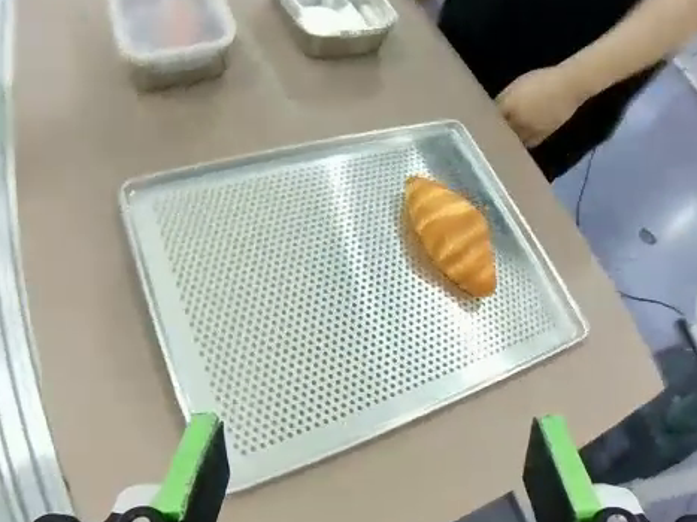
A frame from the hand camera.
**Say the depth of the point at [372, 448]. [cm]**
Roughly 43.9 centimeters

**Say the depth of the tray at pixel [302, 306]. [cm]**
Roughly 48.6 centimeters

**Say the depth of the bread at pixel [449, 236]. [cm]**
Roughly 51.2 centimeters

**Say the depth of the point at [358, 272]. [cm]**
Roughly 51.7 centimeters

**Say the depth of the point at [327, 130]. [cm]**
Roughly 60.1 centimeters

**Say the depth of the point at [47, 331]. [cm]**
Roughly 42.1 centimeters

